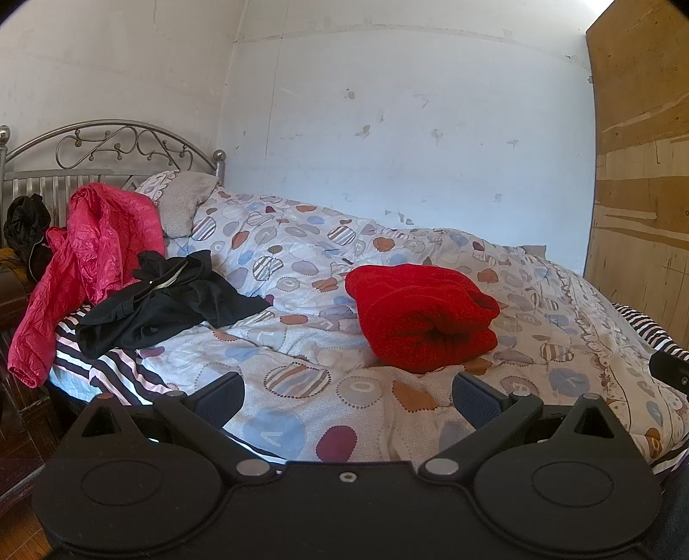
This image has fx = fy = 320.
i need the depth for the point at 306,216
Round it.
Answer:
It's roughly 96 centimeters from the lens.
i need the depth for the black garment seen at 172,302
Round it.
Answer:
It's roughly 47 centimeters from the lens.
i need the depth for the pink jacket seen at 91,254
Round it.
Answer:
It's roughly 59 centimeters from the lens.
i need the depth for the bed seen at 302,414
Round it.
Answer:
It's roughly 31 centimeters from the lens.
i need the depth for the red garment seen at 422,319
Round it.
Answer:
It's roughly 39 centimeters from the lens.
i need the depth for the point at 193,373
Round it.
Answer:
It's roughly 38 centimeters from the lens.
